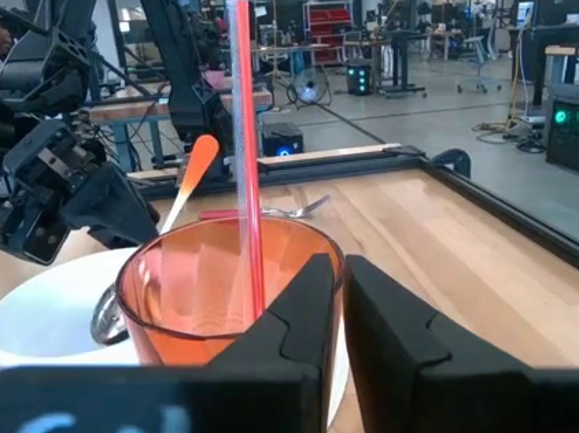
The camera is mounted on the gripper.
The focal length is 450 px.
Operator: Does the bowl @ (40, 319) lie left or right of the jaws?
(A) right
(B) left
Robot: (B)
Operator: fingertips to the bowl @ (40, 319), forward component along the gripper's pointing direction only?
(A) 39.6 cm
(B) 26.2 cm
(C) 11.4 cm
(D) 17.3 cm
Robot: (B)
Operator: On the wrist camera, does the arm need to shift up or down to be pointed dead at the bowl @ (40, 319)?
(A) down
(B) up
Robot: (A)
